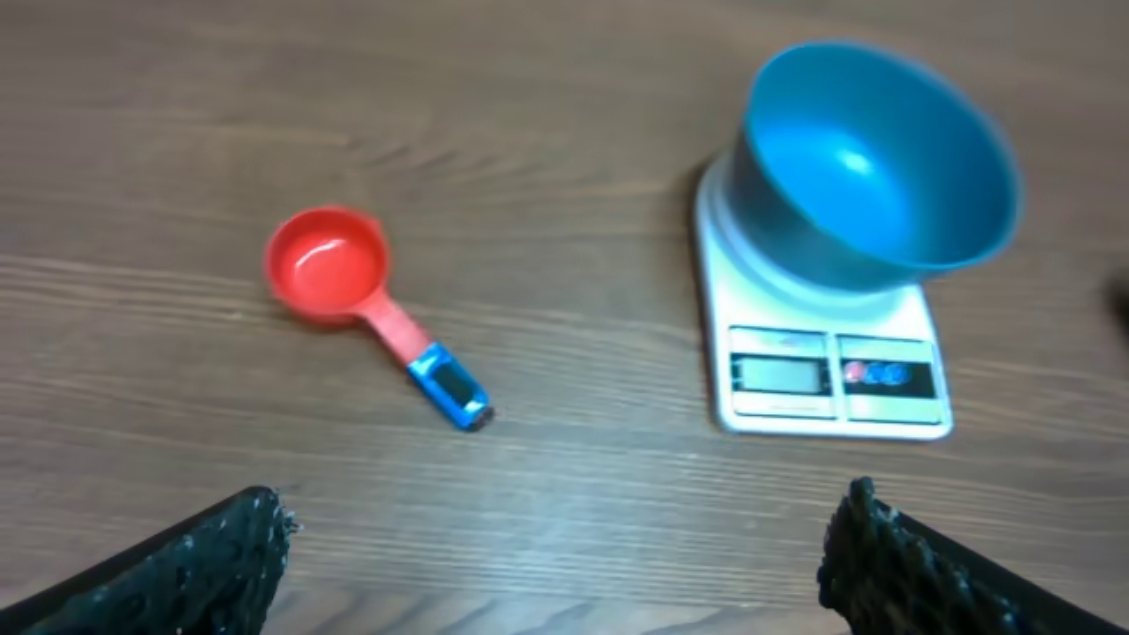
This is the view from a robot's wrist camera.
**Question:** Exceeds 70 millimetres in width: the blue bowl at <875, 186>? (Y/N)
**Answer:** Y

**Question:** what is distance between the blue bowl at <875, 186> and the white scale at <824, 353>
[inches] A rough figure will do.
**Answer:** About 5 inches

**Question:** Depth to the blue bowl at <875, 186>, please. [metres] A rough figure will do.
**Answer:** About 0.40 metres

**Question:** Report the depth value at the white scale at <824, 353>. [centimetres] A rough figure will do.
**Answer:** About 36 centimetres

